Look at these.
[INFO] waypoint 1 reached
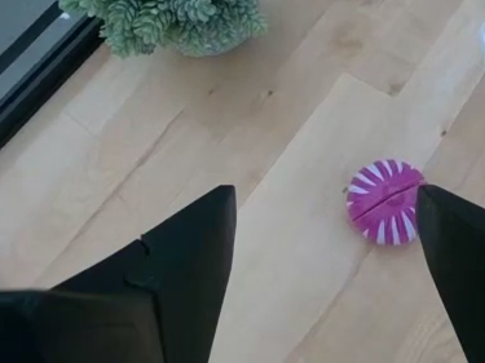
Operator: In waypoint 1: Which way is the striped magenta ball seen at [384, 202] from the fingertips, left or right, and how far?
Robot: Right by 4.7 centimetres
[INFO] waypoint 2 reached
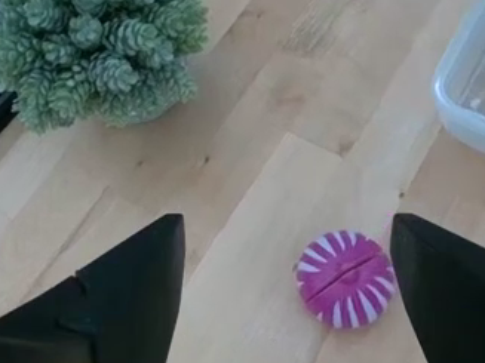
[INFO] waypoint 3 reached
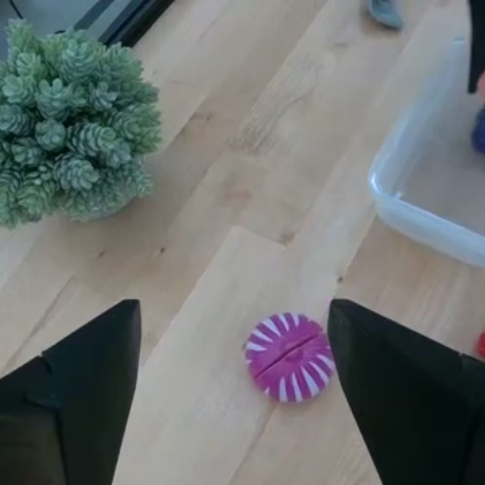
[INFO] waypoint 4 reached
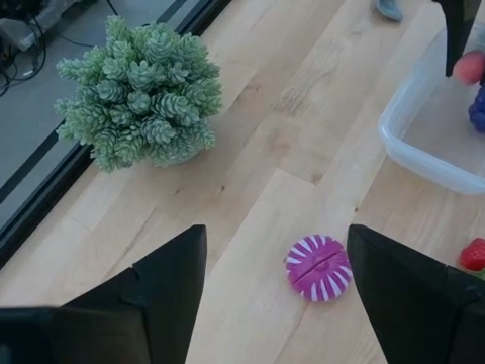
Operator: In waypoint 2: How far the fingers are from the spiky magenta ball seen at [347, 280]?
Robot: Approximately 16.5 centimetres
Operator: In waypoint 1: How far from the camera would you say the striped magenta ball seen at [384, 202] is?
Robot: Approximately 25.7 centimetres
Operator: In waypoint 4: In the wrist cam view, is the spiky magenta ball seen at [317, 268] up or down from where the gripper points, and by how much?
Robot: Down by 9.6 centimetres
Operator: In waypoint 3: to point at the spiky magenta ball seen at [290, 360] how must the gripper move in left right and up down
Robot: Right by 4.4 centimetres, then down by 9.7 centimetres
